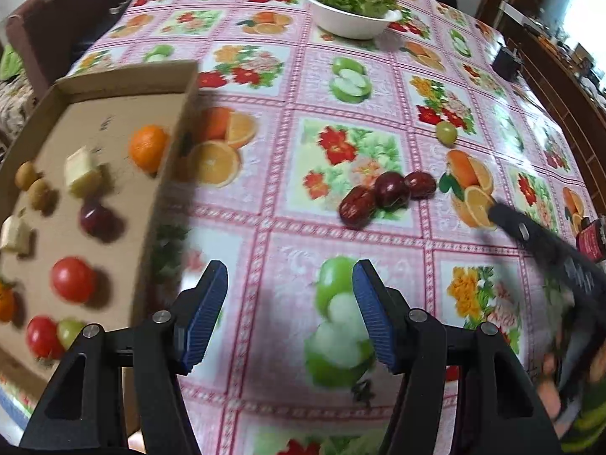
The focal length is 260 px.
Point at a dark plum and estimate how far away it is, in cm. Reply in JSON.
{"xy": [391, 188], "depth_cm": 17.5}
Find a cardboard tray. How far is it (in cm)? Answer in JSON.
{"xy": [134, 79], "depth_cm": 21.4}
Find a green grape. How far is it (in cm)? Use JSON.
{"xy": [445, 132], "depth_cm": 21.9}
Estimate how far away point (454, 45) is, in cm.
36.5
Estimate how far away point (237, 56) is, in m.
0.273
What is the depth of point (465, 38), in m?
0.376
